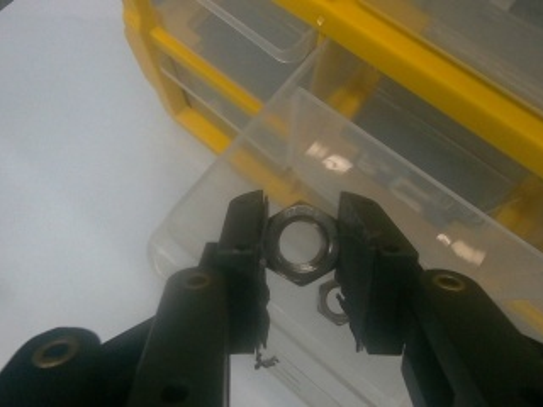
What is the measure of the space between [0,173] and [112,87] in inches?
5.12

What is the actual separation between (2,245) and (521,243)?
370 millimetres

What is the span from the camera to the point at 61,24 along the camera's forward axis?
37.9cm

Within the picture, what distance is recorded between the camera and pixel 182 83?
0.25 m

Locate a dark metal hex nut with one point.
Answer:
(299, 246)

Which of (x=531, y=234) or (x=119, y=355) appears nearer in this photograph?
(x=119, y=355)

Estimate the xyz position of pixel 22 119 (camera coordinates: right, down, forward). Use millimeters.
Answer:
(-240, -81, 348)

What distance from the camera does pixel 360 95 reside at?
0.22m

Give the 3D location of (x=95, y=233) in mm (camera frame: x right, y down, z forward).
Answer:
(-153, 26, 317)

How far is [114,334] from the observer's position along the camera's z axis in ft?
0.96

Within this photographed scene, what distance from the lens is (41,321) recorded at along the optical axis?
0.970ft

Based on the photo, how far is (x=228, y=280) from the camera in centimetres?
7.7

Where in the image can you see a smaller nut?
(330, 304)

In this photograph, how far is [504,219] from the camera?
0.20 meters

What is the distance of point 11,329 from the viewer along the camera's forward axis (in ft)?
0.96

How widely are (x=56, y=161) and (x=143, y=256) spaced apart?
0.12 metres

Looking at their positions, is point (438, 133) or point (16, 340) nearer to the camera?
point (438, 133)

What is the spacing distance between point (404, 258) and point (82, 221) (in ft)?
1.03

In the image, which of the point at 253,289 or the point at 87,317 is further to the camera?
the point at 87,317
